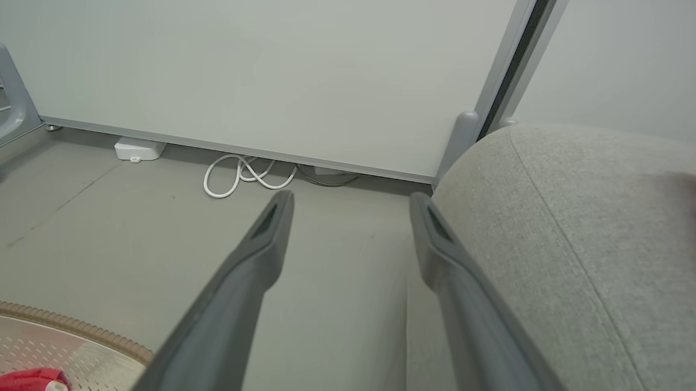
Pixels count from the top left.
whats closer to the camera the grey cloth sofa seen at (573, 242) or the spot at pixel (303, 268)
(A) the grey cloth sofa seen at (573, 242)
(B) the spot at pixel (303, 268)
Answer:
A
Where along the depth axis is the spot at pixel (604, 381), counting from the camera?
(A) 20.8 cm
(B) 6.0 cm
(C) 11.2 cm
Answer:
C
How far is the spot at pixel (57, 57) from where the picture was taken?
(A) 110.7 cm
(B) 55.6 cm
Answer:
B
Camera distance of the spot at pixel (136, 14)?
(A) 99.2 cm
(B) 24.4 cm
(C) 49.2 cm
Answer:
C
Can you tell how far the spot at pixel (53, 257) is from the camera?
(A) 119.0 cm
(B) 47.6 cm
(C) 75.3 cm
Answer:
B
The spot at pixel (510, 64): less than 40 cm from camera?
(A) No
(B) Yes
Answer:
A
